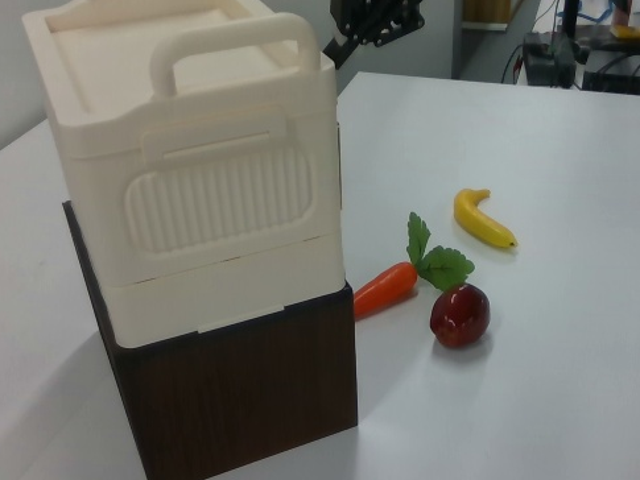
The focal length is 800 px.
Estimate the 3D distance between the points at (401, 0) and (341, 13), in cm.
6.5
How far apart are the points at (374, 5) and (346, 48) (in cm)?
5.8
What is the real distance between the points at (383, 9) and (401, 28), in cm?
3.9
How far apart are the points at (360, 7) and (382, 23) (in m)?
0.027
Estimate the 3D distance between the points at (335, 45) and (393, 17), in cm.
6.7
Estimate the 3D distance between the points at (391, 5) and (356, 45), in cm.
5.5
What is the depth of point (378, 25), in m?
0.829
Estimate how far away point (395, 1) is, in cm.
81.9
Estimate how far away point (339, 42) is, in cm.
84.2
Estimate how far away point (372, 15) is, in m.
0.814
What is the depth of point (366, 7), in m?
0.810
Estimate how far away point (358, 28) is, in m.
0.828
